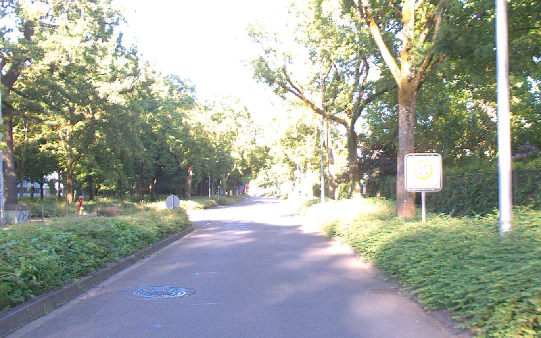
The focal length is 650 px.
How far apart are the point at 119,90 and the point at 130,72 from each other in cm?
529

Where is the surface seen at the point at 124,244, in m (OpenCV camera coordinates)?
(-3.12, 1.54, 14.13)

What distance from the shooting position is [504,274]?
623 cm

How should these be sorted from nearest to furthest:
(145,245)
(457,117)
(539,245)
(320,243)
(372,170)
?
1. (539,245)
2. (145,245)
3. (320,243)
4. (457,117)
5. (372,170)

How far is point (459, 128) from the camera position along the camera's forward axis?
107ft

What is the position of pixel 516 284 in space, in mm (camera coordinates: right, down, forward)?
(2296, 1028, 5929)

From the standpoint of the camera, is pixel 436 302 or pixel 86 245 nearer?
pixel 436 302

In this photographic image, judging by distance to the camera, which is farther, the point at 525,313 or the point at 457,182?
the point at 457,182

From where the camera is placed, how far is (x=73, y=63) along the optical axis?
36993 millimetres

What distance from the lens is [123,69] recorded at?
39043 millimetres

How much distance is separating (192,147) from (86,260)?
2038 inches

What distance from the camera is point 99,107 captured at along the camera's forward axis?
43627 mm

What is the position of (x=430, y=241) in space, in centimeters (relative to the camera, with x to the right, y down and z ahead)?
(227, 98, 910)

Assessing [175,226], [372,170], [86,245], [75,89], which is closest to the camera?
[86,245]

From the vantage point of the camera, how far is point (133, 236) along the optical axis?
48.2ft

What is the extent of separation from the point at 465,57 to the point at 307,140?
43175 millimetres

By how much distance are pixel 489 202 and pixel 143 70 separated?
26653mm

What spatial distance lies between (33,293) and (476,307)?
5.30 meters

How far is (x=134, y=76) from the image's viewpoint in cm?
4247

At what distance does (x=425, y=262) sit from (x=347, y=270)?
4351 mm

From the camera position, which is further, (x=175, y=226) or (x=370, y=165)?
(x=370, y=165)

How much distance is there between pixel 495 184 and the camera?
21.6 metres

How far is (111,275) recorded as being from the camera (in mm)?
11555
